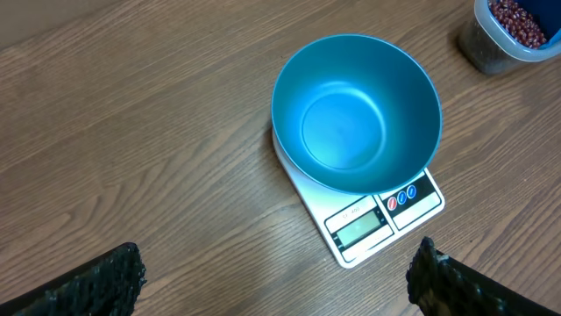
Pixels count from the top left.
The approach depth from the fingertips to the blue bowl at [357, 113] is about 26.0 cm.
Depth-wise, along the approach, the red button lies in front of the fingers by 21.0 cm.
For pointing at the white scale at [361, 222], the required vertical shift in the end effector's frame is down.
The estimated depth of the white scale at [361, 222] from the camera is 33.0 cm.
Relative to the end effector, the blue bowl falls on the right.
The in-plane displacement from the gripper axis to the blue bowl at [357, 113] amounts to 9.1 cm right and 3.0 cm down.
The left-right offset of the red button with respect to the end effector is 13.2 cm right.
